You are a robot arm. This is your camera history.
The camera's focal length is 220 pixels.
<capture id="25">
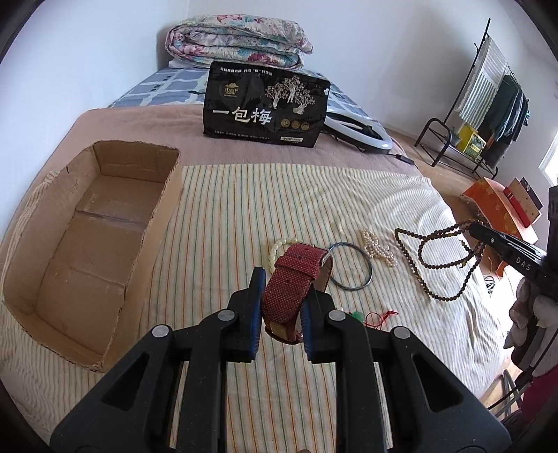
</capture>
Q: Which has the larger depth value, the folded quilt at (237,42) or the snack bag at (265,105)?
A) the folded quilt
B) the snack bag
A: A
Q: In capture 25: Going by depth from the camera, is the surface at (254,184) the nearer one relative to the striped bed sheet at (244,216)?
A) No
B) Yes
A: A
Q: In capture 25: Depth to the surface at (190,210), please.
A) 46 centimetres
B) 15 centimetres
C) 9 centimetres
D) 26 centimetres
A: D
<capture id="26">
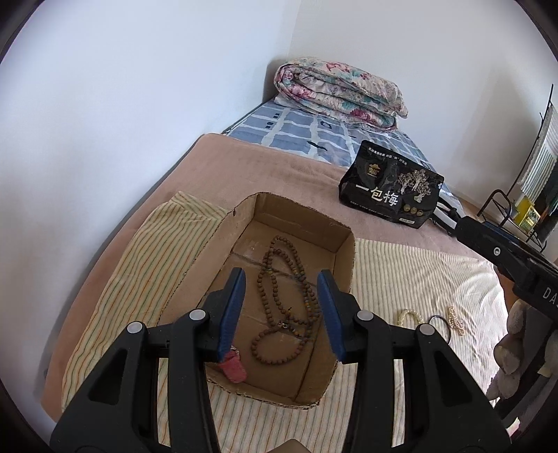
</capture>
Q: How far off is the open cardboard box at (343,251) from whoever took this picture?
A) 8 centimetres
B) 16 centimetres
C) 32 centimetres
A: C
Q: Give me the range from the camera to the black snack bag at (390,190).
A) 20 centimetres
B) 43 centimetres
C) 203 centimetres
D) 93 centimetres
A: B
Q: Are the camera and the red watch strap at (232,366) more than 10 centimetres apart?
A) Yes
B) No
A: A
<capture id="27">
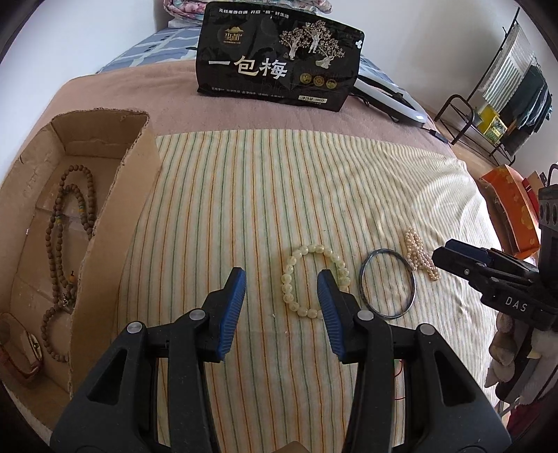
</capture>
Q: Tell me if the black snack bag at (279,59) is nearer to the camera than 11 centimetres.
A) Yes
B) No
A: B
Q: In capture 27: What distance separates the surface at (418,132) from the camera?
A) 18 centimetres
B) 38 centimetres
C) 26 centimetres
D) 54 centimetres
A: B
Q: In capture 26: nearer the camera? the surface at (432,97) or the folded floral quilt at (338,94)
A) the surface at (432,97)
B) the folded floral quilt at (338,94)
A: B
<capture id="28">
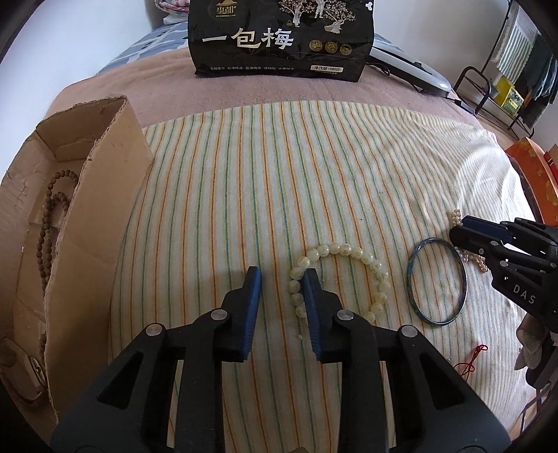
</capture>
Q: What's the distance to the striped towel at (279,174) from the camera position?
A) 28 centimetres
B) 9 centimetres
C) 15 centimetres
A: C
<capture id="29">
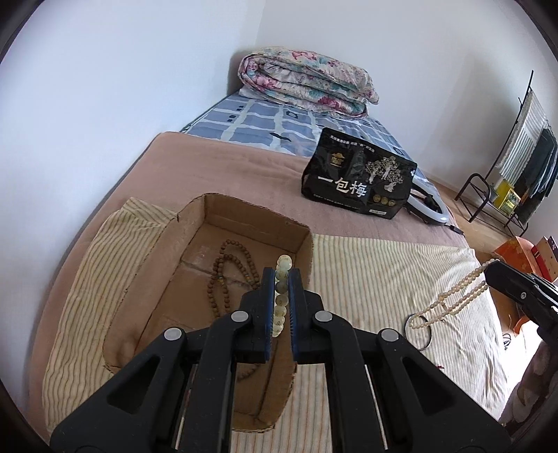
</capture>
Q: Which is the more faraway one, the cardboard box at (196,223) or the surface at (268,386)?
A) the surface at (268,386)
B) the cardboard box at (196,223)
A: B
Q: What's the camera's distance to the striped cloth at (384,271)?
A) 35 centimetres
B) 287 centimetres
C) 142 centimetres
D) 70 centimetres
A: A
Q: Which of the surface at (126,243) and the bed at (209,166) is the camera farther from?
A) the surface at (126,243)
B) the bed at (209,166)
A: B
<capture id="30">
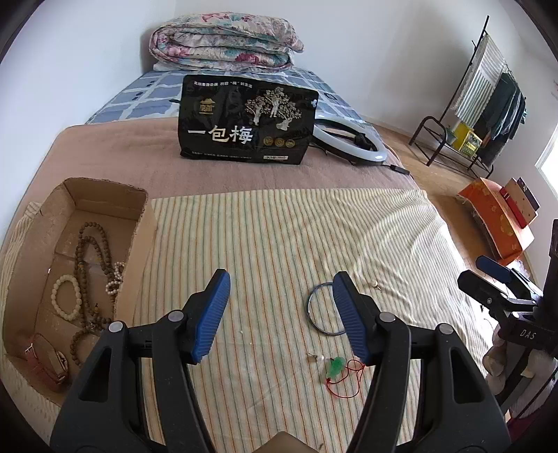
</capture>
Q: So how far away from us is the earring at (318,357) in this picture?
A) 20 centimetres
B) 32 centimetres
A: A
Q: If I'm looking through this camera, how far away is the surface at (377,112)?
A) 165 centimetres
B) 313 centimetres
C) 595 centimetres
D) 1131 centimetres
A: A
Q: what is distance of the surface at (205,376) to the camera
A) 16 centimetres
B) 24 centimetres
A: A
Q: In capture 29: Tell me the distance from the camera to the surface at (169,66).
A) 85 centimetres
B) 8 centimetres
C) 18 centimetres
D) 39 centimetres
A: D
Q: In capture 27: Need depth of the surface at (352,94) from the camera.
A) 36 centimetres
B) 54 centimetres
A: A
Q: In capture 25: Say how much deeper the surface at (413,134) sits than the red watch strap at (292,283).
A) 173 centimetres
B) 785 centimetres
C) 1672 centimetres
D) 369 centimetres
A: A
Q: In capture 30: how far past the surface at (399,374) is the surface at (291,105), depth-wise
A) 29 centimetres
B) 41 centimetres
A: A
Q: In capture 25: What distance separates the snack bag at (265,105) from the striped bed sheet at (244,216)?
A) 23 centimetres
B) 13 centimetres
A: A
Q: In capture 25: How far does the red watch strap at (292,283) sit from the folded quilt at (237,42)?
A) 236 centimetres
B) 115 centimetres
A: B
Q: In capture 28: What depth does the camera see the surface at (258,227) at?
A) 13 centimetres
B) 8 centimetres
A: A
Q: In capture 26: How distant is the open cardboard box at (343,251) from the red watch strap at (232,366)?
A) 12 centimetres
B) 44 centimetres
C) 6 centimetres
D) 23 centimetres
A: D
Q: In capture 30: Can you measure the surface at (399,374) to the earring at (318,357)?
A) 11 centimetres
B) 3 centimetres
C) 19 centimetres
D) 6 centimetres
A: C
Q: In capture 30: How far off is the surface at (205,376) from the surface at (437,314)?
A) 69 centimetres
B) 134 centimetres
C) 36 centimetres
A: C
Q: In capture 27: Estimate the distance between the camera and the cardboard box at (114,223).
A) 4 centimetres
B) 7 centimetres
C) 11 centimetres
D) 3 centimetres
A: C
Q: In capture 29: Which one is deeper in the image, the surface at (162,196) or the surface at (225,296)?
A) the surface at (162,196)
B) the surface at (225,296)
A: A
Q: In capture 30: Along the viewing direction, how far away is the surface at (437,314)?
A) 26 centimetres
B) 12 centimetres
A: A
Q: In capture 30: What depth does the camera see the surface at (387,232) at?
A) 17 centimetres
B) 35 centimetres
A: B
